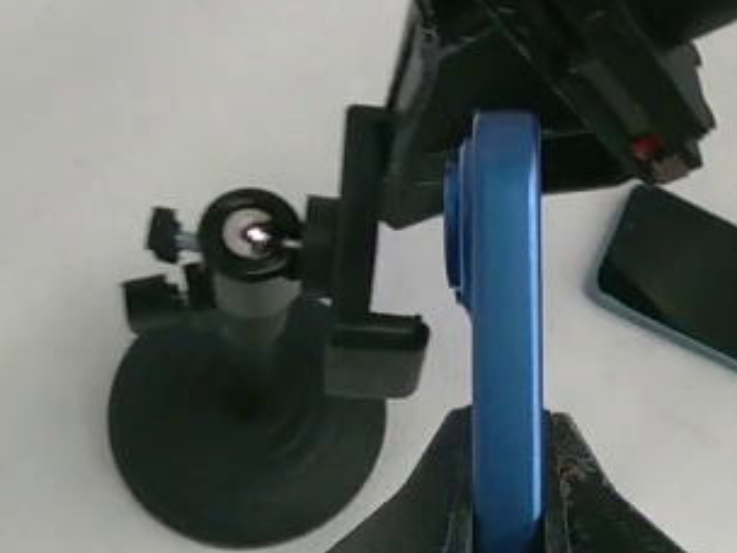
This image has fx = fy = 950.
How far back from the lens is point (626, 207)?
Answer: 0.458 m
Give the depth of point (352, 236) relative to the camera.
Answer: 0.238 m
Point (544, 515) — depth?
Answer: 0.097 m
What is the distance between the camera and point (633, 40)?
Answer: 0.187 m
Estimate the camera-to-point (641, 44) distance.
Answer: 0.188 m
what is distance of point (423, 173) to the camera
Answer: 0.259 m
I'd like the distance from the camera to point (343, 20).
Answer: 0.497 m
